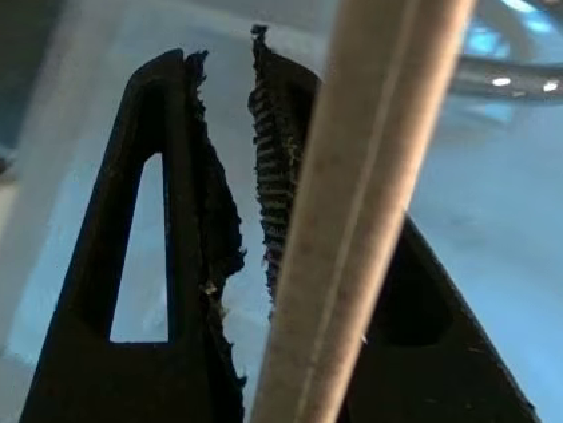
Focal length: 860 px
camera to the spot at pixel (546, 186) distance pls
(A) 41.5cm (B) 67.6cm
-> B
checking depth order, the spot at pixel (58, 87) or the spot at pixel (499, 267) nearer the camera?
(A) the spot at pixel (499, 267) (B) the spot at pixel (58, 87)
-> B
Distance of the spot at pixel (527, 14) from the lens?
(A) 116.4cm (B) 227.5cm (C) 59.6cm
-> C
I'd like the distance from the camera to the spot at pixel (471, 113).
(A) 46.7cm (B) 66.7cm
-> B
